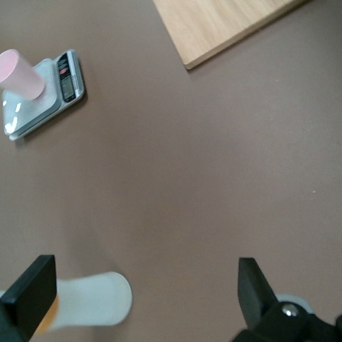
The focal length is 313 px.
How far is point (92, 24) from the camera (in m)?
0.719
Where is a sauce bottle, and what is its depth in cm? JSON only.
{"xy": [91, 300], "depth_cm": 38.0}
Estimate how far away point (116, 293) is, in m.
0.421
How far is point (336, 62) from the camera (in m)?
0.433
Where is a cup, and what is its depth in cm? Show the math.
Position in the image: (16, 74)
Opposite edges: (11, 91), (25, 59)
Span in the image = √((25 − 11)² + (91 − 59)²) = 35 px
True span ≈ 6.8 cm
Distance from the camera = focal length × true span ÷ span in the image = 313 × 6.8 ÷ 35 = 60.8 cm
